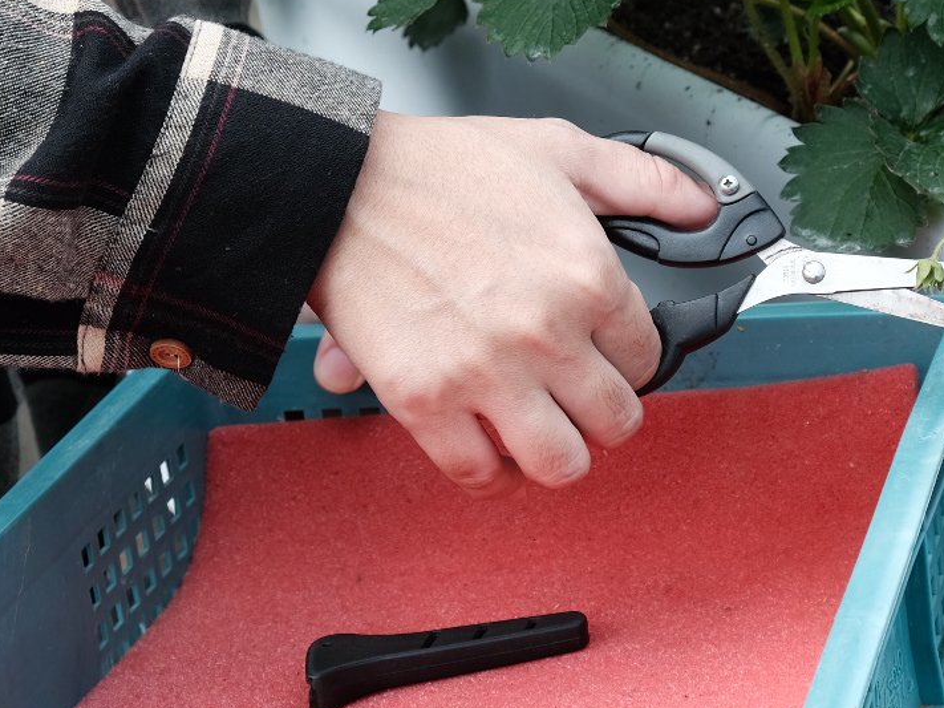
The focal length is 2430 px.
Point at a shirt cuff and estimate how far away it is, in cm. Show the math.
Pixel: (229, 213)
Edge pixels: (167, 368), (299, 57)
Apparent size = √((299 − 167)² + (368 − 57)²) = 338 px
Physical size ≈ 9.6 cm
Depth = focal length × physical size / apparent size = 2430 × 9.6 / 338 = 69.0 cm
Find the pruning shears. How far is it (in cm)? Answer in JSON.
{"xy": [758, 243], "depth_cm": 75.0}
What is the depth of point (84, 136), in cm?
67.3
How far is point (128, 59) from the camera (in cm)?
68.9
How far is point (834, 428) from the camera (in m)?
0.81
